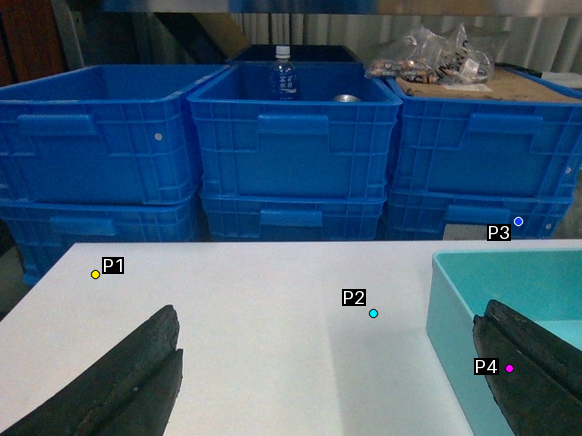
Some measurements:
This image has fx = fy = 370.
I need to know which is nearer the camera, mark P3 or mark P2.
mark P2
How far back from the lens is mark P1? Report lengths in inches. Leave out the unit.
20.2
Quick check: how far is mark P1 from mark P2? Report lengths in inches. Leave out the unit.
15.0
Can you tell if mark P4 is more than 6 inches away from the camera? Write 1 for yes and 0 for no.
0
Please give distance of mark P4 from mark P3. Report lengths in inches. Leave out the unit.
25.7
